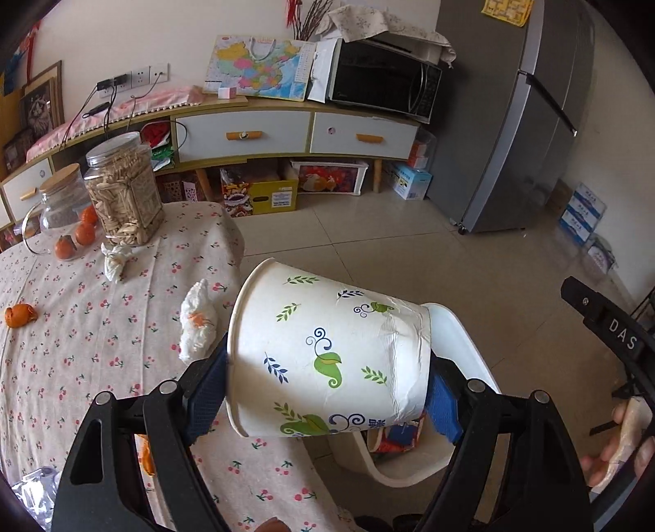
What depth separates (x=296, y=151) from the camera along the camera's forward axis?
863 mm

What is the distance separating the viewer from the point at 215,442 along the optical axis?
0.159m

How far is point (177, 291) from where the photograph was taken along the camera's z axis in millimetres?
256

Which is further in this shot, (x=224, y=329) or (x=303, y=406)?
(x=224, y=329)

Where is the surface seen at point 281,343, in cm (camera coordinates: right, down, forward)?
(-1.5, 2.7, 9.1)

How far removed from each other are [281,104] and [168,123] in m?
0.407

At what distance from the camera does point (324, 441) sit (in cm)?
43.0

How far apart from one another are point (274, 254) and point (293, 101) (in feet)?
1.929

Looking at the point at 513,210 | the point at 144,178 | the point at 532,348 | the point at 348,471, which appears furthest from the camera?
the point at 513,210

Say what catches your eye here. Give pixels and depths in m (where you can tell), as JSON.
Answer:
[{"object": "cherry-print tablecloth", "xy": [82, 368]}, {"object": "white paper cup", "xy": [327, 356], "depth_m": 0.088}, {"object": "white trash bin", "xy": [462, 335], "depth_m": 0.336}]

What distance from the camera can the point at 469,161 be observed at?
891 mm

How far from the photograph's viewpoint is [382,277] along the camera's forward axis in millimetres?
779

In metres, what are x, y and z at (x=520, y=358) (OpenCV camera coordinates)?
(0.654, 0.290, 0.606)

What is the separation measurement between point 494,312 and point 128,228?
3.337 feet

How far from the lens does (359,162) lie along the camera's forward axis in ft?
3.368

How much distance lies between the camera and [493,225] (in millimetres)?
1034

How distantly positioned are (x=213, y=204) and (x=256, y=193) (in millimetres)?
489

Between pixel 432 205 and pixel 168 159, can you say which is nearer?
pixel 168 159
